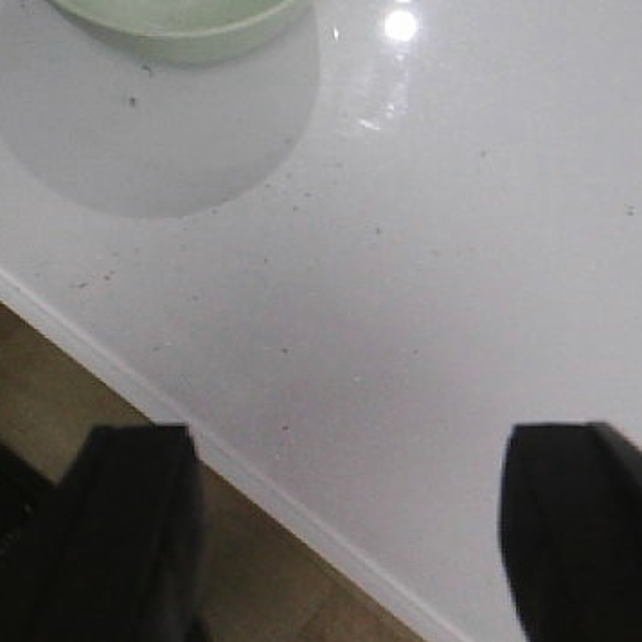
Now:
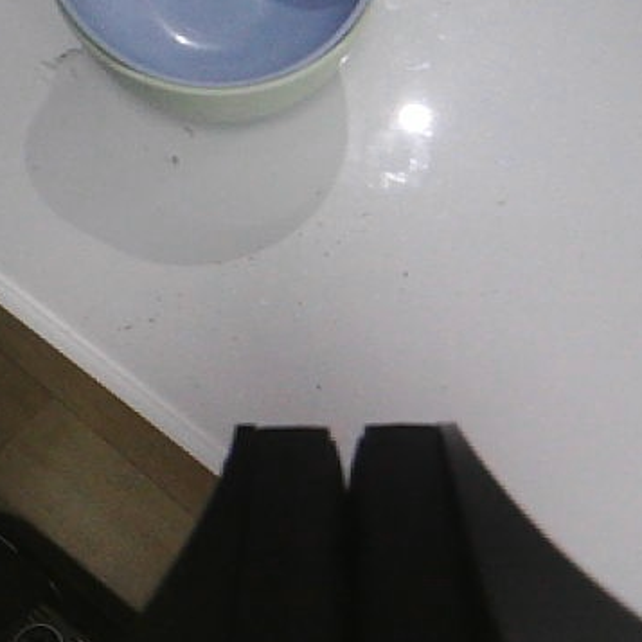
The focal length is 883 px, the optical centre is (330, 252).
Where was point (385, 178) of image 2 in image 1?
[360, 126]
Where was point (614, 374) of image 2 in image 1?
[593, 338]
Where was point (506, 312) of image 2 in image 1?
[483, 271]
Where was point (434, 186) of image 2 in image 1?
[411, 134]
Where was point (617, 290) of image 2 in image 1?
[601, 249]
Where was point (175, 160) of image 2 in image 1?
[133, 103]
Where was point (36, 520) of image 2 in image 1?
[12, 442]
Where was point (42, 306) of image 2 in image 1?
out of view
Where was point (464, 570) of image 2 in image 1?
on the gripper
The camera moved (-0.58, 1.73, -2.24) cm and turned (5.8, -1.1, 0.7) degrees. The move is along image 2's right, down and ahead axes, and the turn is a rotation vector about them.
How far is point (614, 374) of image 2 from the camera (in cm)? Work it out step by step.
Same point in image 1: (593, 338)
Lens distortion: small
Without the rotation = (593, 338) rotated by (-5.8, 1.1, -0.7) degrees = (617, 427)
Parallax in y = 427 - 374 = 53 px
Pixels from centre = 427 - 252 = 175 px
Depth = (focal length × move down - pixels from centre × move ahead) / parallax = (883 × 1.73 - 175 × (-2.24)) / 53 = (1527.59 - (-392)) / 53 = 1919.59 / 53 = 36.2 cm
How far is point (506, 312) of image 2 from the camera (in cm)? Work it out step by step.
Same point in image 1: (483, 271)
Lens distortion: small
Without the rotation = (483, 271) rotated by (-5.8, 1.1, -0.7) degrees = (502, 359)
Parallax in y = 359 - 312 = 47 px
Pixels from centre = 359 - 252 = 107 px
Depth = (focal length × move down - pixels from centre × move ahead) / parallax = (883 × 1.73 - 107 × (-2.24)) / 47 = (1527.59 - (-239.68)) / 47 = 1767.27 / 47 = 37.6 cm
